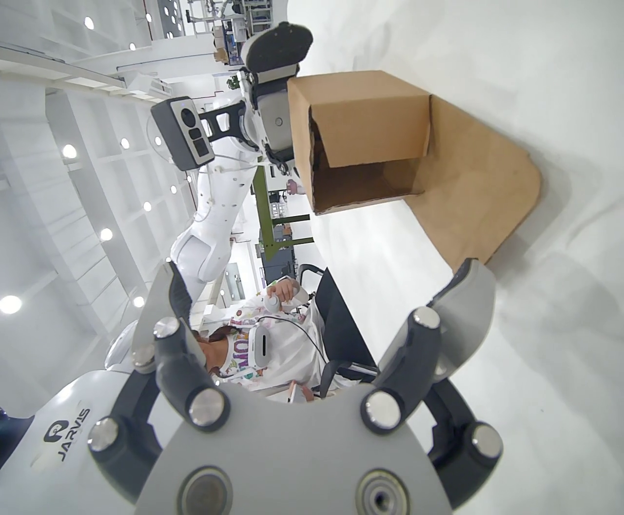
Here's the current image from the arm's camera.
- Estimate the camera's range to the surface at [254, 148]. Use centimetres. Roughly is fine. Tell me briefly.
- From the viewpoint of this photo, the surface at [254, 148] is 33 cm away.
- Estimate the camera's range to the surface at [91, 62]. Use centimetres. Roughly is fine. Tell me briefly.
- From the viewpoint of this photo, the surface at [91, 62] is 420 cm away.
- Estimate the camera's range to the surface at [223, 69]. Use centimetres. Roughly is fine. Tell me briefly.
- From the viewpoint of this photo, the surface at [223, 69] is 522 cm away.
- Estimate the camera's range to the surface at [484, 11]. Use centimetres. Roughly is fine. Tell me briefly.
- From the viewpoint of this photo, the surface at [484, 11] is 9 cm away.
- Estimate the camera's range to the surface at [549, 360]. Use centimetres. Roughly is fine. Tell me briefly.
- From the viewpoint of this photo, the surface at [549, 360] is 10 cm away.
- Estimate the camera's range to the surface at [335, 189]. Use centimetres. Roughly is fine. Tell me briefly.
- From the viewpoint of this photo, the surface at [335, 189] is 18 cm away.
